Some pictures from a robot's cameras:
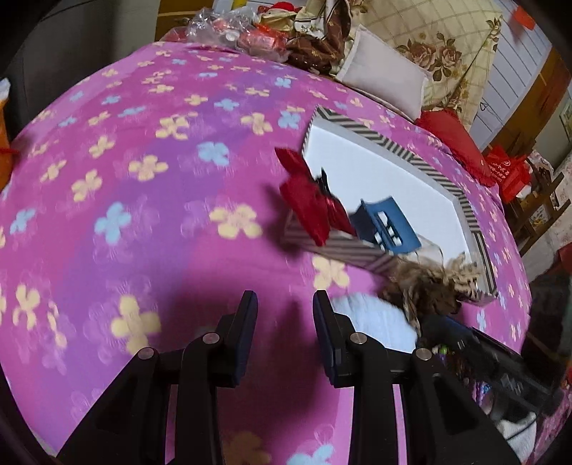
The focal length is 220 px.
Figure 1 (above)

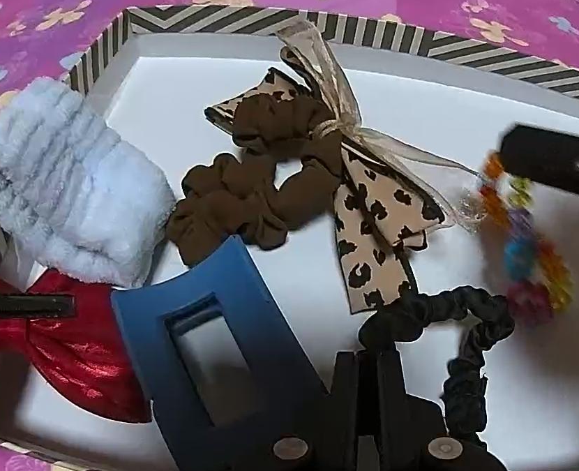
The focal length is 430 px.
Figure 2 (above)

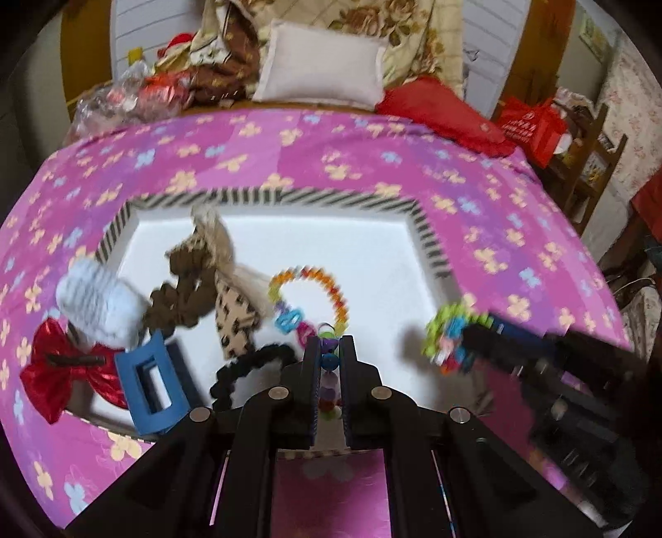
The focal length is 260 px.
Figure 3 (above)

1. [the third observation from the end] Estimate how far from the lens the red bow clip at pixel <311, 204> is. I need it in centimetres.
About 12.9 centimetres.
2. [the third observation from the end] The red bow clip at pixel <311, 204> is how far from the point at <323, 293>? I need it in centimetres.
About 5.2 centimetres.
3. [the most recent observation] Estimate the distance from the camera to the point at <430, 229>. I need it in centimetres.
About 23.6 centimetres.
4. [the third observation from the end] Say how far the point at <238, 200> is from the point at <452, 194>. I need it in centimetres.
About 39.9 centimetres.
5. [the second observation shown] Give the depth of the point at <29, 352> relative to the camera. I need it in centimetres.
About 11.7 centimetres.
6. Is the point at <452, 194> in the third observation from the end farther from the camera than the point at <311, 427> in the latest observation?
Yes.
